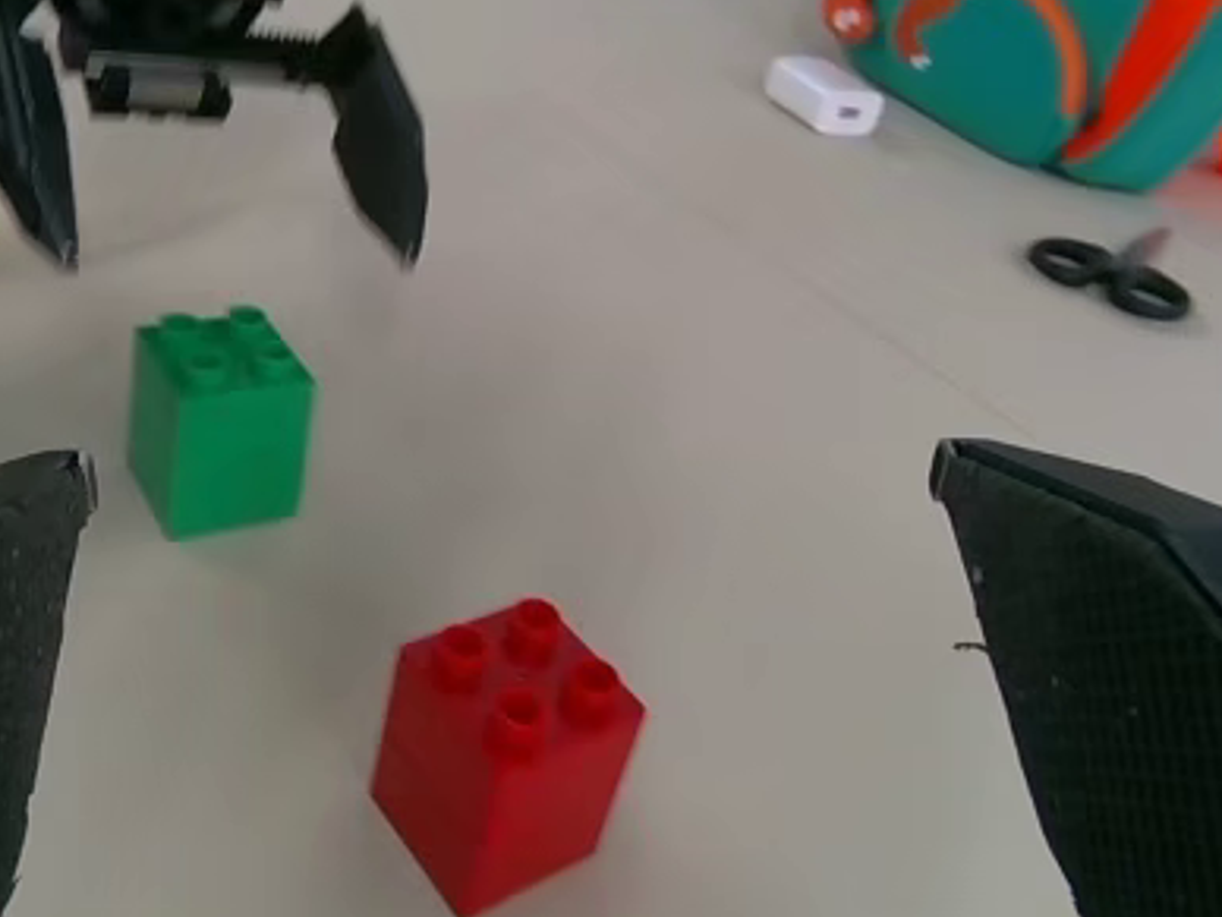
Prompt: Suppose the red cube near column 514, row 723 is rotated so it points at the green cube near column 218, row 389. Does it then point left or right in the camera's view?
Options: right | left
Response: left

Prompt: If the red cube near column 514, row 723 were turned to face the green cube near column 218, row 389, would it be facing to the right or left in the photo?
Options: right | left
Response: left

